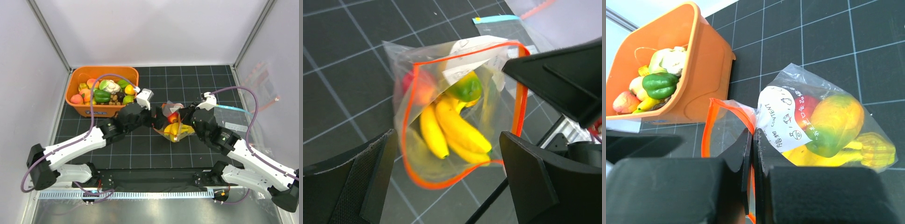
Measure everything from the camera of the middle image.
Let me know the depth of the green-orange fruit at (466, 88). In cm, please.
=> ~28.9 centimeters
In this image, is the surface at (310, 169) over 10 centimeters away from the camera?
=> no
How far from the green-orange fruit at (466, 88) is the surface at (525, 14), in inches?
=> ~18.6 inches
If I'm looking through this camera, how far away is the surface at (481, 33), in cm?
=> ~49.9 centimeters
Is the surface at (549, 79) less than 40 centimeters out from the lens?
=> yes
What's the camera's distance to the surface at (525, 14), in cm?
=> ~59.6 centimeters
